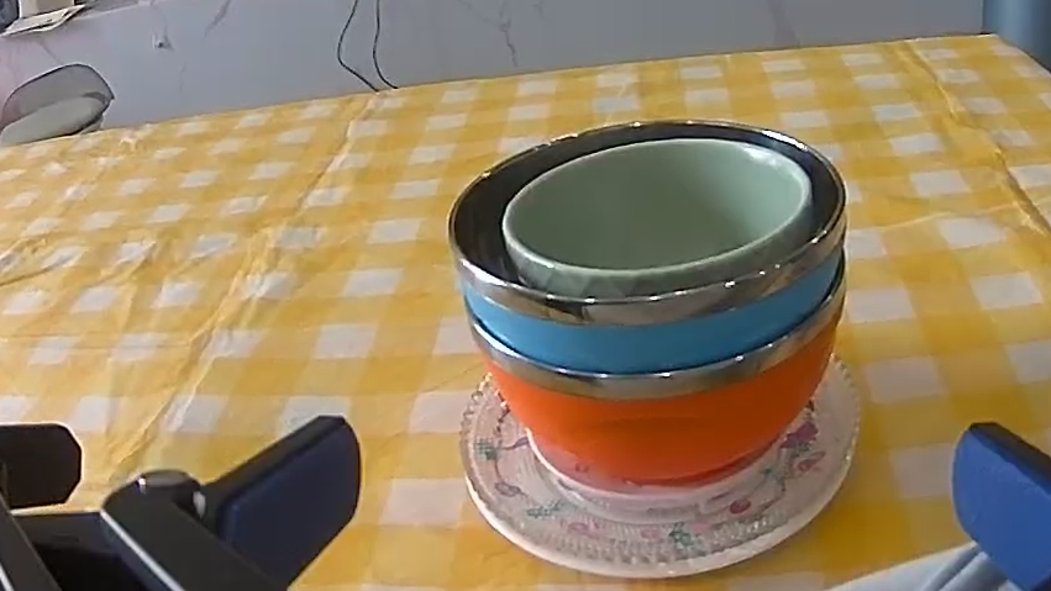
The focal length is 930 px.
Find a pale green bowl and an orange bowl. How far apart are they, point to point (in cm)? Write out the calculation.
Pale green bowl: pixel (650, 215), depth ≈ 32.6 cm
Orange bowl: pixel (629, 437), depth ≈ 27.1 cm
Gap across the image ≈ 6.6 cm
Depth gap = 32.6 − 27.1 = 5.5 cm
Total distance = √(gap across the image² + depth gap²) = √(6.6² + 5.5²) = 8.6 cm
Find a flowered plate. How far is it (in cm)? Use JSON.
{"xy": [553, 516], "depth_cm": 30.4}
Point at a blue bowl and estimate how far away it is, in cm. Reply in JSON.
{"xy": [595, 348], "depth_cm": 25.6}
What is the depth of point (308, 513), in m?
0.108
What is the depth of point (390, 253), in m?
0.510
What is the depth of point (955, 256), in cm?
45.3
